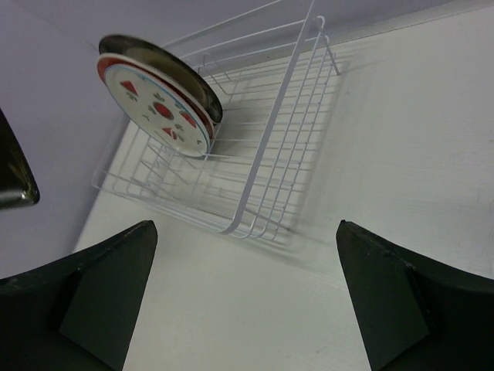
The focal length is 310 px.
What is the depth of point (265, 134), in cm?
31.4
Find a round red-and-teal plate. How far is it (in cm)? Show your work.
Position in the image: (116, 72)
Edges: (108, 66), (207, 152)
Size in the image = √((207 - 108)² + (152 - 66)²) = 131 px
Real size ≈ 20.4 cm
Distance from the camera = focal length × real size / size in the image = 310 × 20.4 / 131 = 48.3 cm
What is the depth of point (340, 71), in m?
0.43
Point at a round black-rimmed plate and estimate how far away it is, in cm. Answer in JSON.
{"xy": [147, 54], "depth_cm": 41.8}
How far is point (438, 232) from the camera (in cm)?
28.2
